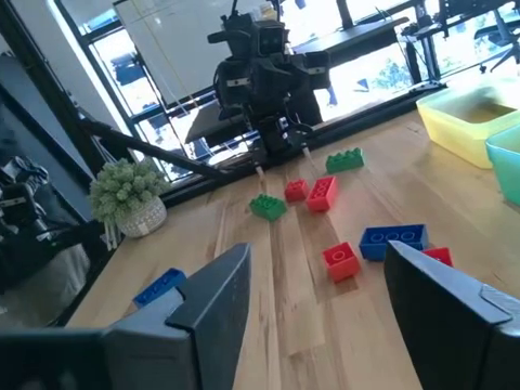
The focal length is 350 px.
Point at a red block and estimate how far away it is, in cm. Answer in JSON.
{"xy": [340, 258], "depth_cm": 37.3}
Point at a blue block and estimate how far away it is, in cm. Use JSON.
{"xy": [410, 233], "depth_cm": 35.9}
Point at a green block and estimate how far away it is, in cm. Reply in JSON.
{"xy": [268, 207], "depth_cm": 54.5}
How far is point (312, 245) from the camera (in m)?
0.444
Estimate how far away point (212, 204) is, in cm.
70.1
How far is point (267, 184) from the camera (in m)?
0.686
